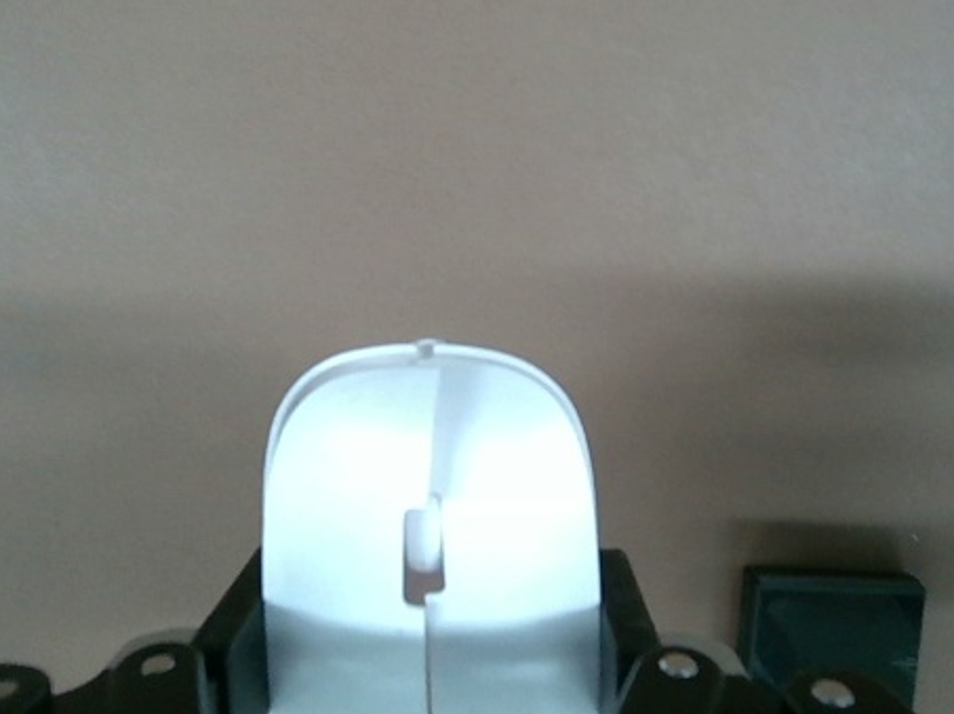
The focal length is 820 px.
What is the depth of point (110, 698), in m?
0.107
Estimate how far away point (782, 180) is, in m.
0.330
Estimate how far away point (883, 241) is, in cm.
33.4
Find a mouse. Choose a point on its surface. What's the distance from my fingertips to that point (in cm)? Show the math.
Where the fingertips would meet: pixel (439, 616), depth: about 16.4 cm
Mouse: pixel (430, 573), depth: about 13.2 cm
Ahead = object depth - fingertip depth = 13.2 - 16.4 = -3.2 cm
Right of the fingertips: about 0.1 cm
Down from the fingertips: about -1.9 cm
Total distance = sqrt(ahead^2 + right^2 + down^2) = sqrt((-3.2)^2 + 0.1^2 + (-1.9)^2) = 3.7 cm
